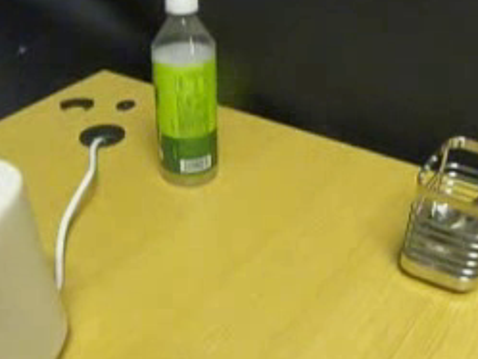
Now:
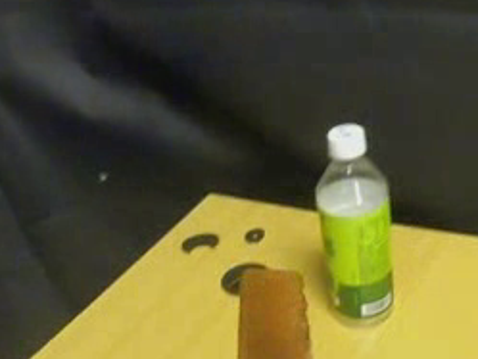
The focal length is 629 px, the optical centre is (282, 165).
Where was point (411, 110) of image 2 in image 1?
[278, 8]
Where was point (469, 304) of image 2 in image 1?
[270, 180]
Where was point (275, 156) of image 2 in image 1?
hidden
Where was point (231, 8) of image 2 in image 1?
out of view
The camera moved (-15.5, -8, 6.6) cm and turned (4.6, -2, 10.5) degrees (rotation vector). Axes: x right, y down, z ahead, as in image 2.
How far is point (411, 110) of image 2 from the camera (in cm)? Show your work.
Same point in image 1: (278, 8)
Lens distortion: too large to triangulate
Depth by eye: about 67.5 cm
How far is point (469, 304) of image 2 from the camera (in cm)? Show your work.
Same point in image 1: (270, 180)
Lens distortion: too large to triangulate
Depth by eye: about 55.3 cm
